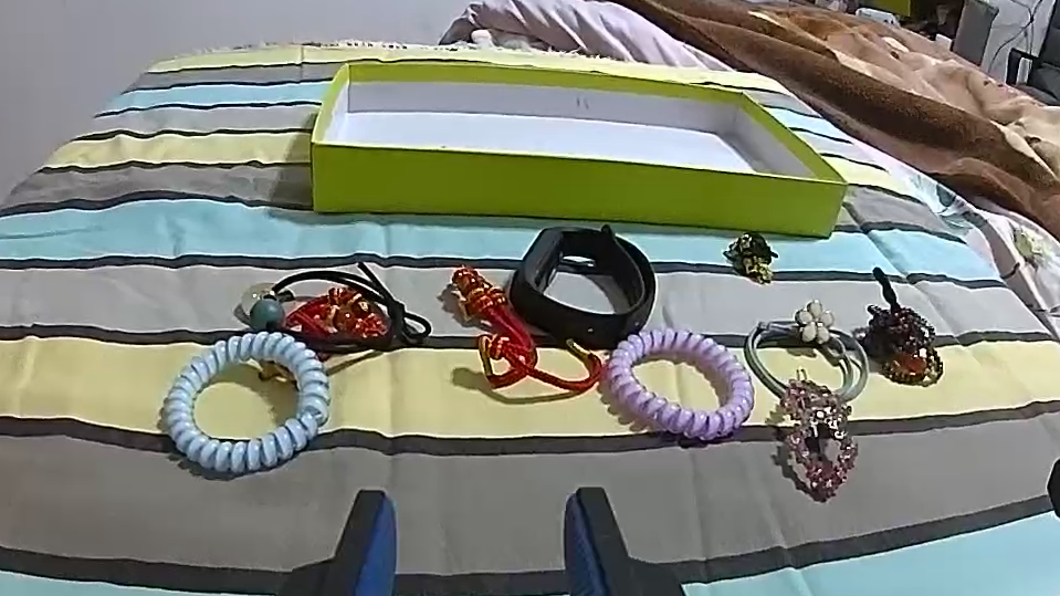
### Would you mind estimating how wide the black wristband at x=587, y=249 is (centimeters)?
5.3 centimeters, roughly.

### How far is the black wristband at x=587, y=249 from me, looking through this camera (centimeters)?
Maybe 29.2 centimeters.

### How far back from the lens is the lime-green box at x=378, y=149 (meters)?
Roughly 0.295 meters.

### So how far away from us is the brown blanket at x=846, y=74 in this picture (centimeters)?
The depth is 72.7 centimeters.

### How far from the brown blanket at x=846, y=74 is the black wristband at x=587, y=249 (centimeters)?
Just about 67.3 centimeters.

